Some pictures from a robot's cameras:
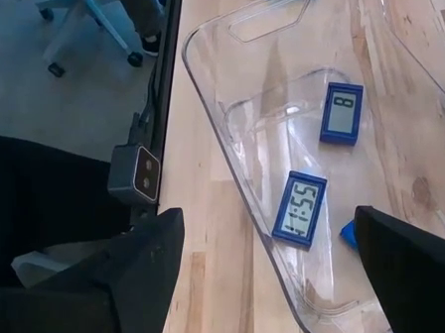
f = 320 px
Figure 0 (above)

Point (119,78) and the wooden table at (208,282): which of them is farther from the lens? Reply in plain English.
Point (119,78) is the farther one.
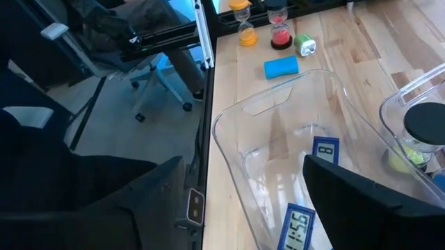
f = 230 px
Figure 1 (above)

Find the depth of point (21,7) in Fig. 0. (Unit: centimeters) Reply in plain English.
Looks like 188.4 centimetres.
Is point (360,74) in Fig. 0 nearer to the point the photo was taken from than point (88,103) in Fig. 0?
yes
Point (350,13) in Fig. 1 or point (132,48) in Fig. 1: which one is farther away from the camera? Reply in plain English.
It's point (132,48) in Fig. 1.
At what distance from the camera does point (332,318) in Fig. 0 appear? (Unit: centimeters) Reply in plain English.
I'd estimate 25.6 centimetres.
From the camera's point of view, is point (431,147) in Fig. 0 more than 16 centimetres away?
yes
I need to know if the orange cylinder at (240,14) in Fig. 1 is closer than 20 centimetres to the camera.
no
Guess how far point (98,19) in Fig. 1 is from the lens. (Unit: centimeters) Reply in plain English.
Estimated at 55.4 centimetres.
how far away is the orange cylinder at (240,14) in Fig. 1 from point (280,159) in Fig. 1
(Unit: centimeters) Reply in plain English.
Around 31.2 centimetres, point to point.
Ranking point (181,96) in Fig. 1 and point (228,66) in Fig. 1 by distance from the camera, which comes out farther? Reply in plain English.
Point (181,96) in Fig. 1.
